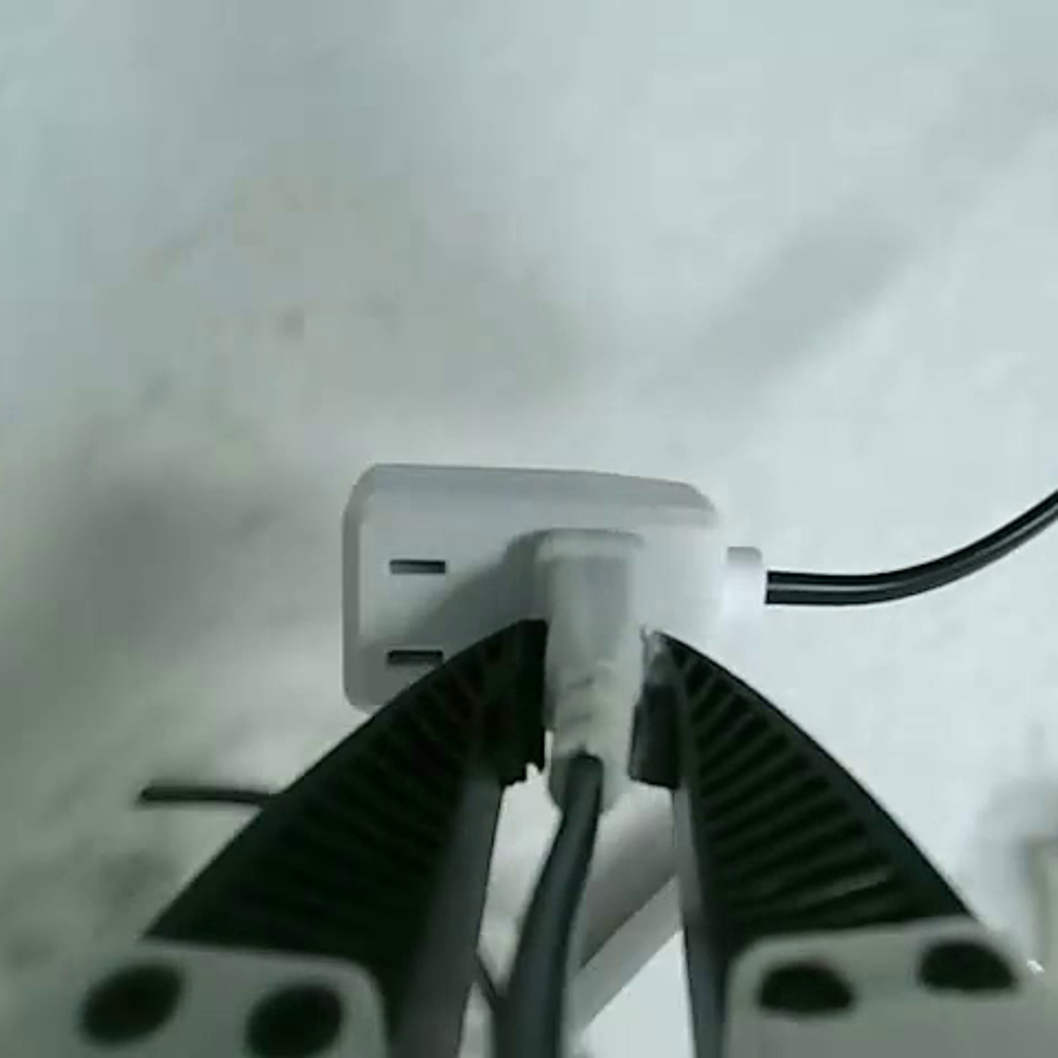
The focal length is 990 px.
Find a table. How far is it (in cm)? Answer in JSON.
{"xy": [247, 219], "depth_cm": 20.0}
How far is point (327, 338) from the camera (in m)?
0.201
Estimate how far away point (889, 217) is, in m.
0.226
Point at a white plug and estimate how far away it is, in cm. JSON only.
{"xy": [583, 578], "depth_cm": 13.5}
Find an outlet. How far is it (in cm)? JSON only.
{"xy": [437, 565], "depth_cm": 14.4}
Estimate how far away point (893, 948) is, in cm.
7.9
